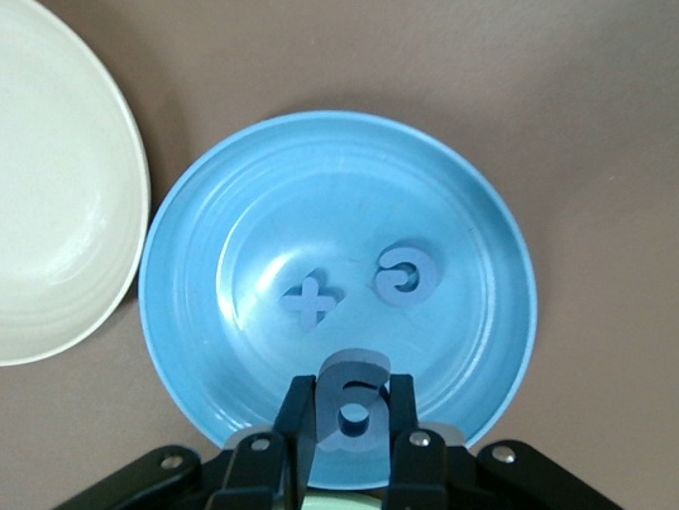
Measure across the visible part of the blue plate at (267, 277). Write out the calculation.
Physical span ≈ 19.3 cm
Opposite edges: (139, 280), (532, 275)
Span in the image = √((532 - 139)² + (280 - 275)²) = 393 px
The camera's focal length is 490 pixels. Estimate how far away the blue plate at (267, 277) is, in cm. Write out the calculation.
Distance = focal length × physical span / span in the image = 490 × 19.3 / 393 = 24.1 cm
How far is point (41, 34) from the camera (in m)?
0.240
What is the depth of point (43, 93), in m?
0.254
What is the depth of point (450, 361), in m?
0.267
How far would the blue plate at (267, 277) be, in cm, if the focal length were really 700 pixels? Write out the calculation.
Distance = focal length × physical span / span in the image = 700 × 19.3 / 393 = 34.4 cm
